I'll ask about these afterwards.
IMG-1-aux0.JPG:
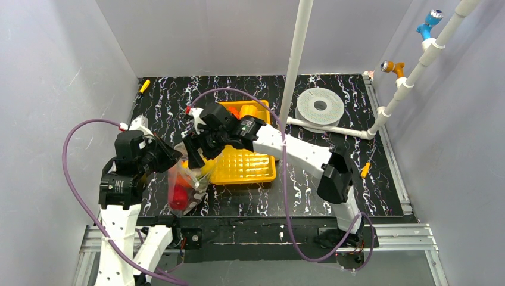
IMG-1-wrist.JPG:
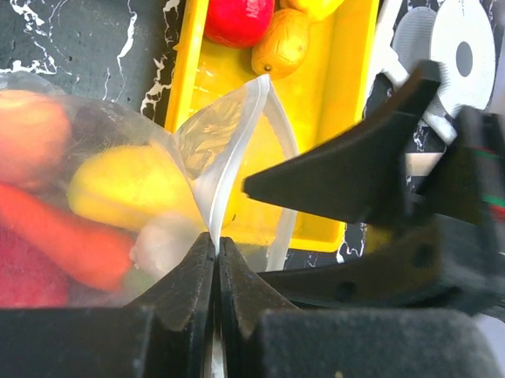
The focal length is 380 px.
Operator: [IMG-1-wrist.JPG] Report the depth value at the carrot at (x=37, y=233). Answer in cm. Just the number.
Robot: 24.4
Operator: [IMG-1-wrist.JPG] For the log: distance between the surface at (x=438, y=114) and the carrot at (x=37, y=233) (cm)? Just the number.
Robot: 63.3
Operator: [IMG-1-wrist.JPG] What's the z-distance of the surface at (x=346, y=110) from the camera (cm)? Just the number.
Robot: 49.6
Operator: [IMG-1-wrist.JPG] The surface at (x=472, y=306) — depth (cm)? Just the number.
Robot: 10.8
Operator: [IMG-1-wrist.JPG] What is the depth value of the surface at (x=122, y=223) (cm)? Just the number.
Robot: 23.7
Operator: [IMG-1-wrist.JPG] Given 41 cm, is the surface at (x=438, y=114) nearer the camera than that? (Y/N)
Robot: N.
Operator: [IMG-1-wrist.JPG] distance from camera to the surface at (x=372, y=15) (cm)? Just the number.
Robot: 49.2
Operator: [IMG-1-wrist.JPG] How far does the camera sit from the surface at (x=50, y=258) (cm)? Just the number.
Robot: 24.4
